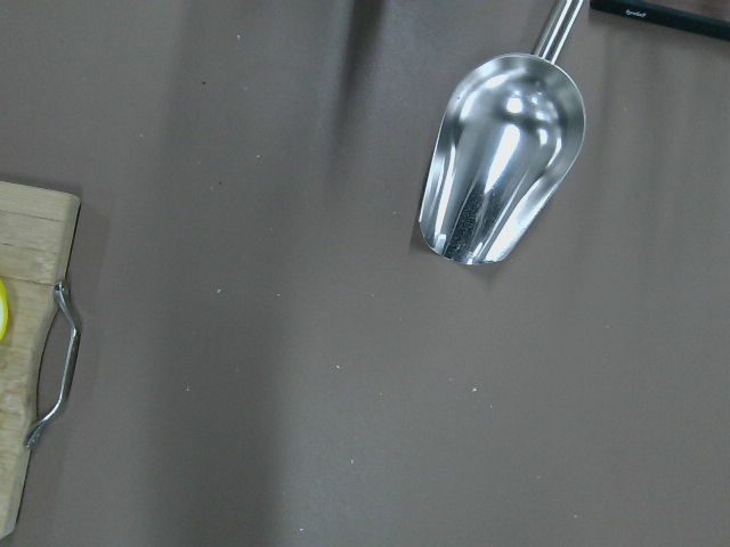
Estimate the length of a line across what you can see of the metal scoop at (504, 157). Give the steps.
Real size ≈ 18.5 cm
Edge pixels: (475, 265), (537, 39)
Size in the image = sqrt((537 - 475)^2 + (265 - 39)^2) = 234 px
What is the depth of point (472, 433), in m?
0.392
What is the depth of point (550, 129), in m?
0.375
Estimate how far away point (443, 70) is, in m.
0.405
